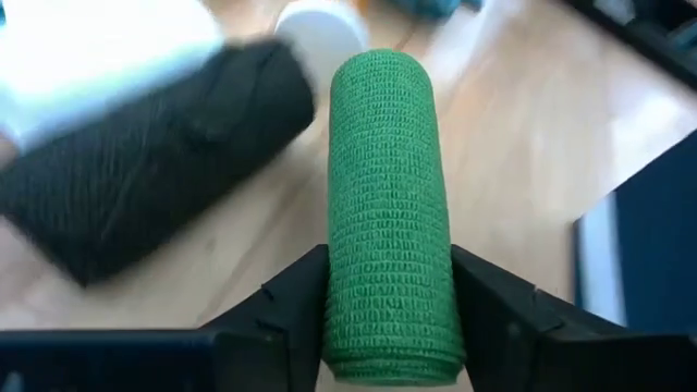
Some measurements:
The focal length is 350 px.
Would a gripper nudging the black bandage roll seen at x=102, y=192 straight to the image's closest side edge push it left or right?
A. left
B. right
A

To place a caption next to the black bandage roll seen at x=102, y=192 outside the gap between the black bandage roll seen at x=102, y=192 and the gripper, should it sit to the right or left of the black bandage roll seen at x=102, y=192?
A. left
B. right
A

